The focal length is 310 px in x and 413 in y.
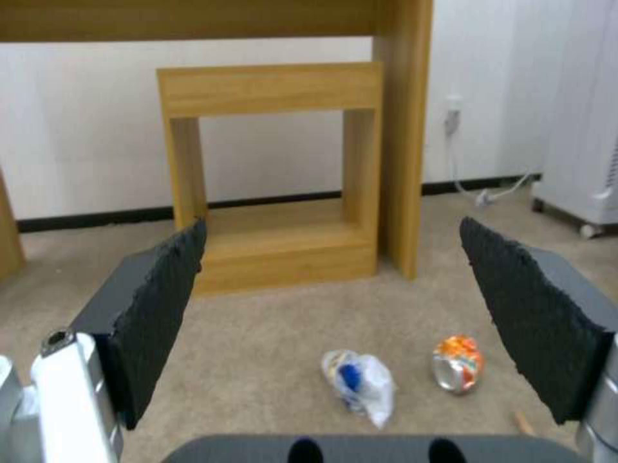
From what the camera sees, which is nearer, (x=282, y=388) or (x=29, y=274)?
(x=282, y=388)

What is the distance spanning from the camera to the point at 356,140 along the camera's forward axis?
3.247 feet

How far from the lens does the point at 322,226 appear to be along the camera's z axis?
1.04 m

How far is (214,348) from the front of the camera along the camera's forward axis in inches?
28.42

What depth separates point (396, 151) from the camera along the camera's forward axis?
912mm

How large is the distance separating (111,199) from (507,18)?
6.077 ft

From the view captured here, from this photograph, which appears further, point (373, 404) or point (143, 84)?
point (143, 84)

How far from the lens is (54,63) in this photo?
3.997 feet

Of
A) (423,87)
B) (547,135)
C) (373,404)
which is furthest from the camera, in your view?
(547,135)

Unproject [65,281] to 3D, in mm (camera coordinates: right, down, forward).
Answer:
(-797, 123, 1017)

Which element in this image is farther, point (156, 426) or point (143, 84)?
point (143, 84)

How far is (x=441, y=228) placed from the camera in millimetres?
1218

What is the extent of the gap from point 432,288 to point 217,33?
91.6cm

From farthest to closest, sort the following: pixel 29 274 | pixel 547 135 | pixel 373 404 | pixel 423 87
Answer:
pixel 547 135 → pixel 29 274 → pixel 423 87 → pixel 373 404

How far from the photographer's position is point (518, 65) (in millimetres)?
1447

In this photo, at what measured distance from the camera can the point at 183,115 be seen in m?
0.78

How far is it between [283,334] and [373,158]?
426 millimetres

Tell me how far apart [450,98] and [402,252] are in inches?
32.74

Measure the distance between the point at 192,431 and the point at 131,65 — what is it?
1170 millimetres

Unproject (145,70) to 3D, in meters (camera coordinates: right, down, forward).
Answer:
(-0.673, -0.497, 1.279)

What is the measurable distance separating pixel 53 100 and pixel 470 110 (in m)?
1.81

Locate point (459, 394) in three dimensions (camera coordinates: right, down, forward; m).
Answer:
(0.284, 0.232, 0.590)

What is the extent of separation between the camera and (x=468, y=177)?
158.0 centimetres
